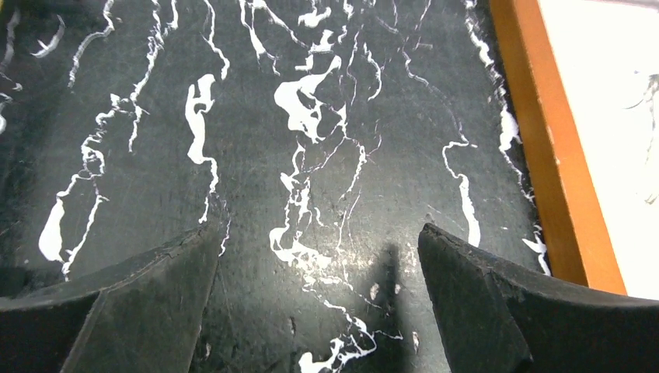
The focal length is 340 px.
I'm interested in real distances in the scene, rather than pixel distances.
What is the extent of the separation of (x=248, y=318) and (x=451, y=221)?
0.362 ft

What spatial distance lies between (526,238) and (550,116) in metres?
0.069

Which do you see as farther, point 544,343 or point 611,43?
point 611,43

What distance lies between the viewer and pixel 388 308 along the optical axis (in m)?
0.156

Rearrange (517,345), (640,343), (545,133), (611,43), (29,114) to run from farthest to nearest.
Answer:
(611,43)
(545,133)
(29,114)
(517,345)
(640,343)

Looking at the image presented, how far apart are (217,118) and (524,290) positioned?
0.153 meters

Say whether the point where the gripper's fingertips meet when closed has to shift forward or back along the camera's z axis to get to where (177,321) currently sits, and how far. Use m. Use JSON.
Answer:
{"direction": "back", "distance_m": 0.042}

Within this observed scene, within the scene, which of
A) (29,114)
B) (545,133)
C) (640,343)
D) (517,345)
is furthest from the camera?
(545,133)

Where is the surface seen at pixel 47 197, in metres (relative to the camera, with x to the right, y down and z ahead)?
(-0.125, 0.004, 0.150)

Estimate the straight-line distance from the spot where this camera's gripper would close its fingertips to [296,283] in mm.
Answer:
27

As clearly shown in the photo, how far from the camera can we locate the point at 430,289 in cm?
13.5

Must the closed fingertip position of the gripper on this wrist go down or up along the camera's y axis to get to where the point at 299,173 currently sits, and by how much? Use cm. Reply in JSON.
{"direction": "up", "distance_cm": 2.6}

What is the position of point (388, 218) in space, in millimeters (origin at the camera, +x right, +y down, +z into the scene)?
(33, 15, 170)

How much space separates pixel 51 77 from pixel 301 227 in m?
0.148

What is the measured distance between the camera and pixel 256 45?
193 millimetres

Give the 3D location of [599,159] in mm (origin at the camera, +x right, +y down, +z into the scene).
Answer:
(158, -17, 189)

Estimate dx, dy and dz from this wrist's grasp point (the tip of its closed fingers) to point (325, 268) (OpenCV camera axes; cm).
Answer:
(0.3, 1.9, 0.8)

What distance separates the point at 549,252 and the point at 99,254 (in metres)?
0.220

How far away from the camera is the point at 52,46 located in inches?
6.84

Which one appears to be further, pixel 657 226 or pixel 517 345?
pixel 657 226

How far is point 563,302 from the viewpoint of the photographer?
0.063 meters

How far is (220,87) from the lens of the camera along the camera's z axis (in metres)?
0.181

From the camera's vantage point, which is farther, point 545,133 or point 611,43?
point 611,43

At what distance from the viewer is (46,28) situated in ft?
0.580

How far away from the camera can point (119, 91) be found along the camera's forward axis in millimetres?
171

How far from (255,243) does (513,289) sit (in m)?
0.110

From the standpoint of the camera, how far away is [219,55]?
187 millimetres
